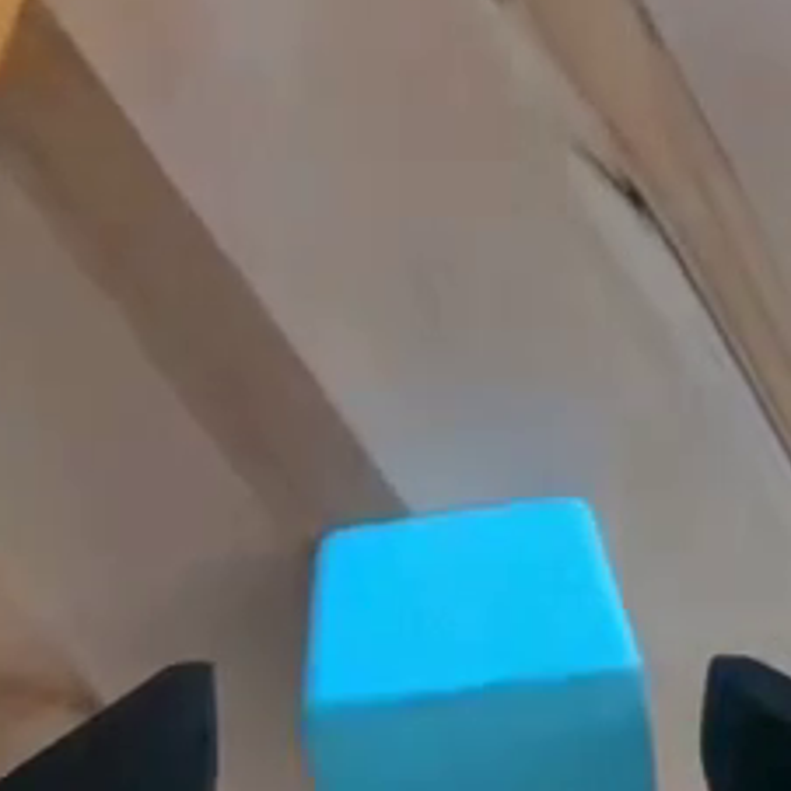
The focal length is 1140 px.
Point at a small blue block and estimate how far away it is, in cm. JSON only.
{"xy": [474, 715], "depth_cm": 9.6}
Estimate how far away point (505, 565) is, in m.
0.11
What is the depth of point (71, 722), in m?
0.14
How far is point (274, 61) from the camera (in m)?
0.10
